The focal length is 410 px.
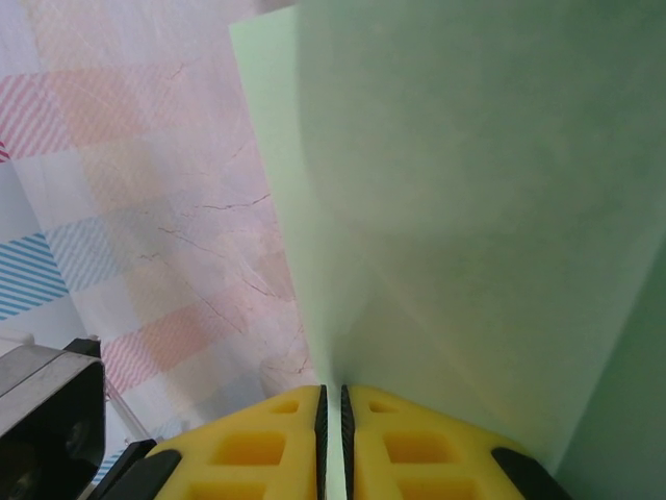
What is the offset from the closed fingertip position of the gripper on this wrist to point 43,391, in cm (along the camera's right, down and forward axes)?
(-7.2, -0.1, 0.7)

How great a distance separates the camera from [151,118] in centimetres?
12.0

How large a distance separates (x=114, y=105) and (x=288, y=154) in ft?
0.31

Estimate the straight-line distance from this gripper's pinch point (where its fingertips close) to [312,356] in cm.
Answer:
1.3

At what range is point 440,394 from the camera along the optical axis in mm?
72

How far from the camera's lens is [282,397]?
82mm

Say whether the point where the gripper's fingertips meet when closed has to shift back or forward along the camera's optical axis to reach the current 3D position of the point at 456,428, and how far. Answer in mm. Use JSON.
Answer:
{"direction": "back", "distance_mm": 24}

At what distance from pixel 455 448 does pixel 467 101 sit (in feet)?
0.17

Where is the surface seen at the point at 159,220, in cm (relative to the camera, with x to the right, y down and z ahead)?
(-6.1, -1.1, 14.7)

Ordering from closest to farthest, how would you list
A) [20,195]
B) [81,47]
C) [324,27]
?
1. [324,27]
2. [81,47]
3. [20,195]

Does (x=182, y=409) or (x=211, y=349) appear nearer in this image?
(x=211, y=349)

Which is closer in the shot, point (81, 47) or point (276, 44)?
point (276, 44)

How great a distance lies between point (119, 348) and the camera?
0.34 meters

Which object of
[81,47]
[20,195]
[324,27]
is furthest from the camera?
[20,195]

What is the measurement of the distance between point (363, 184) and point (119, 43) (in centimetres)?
9.7

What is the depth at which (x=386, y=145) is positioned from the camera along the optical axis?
2.39 inches

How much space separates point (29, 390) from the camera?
3.91 inches

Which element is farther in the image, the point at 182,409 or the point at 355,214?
the point at 182,409

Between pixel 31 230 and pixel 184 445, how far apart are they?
0.54 meters

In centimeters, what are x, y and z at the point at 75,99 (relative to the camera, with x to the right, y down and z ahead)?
(-10.6, -6.3, 16.9)

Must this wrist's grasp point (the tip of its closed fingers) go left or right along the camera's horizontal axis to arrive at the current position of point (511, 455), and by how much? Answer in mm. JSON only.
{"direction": "right", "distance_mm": 26}

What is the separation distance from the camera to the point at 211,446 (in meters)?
0.06

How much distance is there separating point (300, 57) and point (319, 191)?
2.3 centimetres

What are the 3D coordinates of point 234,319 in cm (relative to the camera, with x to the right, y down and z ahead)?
(-3.0, 2.1, 12.9)

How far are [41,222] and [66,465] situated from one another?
39.2cm

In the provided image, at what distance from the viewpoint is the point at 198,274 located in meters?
0.14

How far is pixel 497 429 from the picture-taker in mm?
66
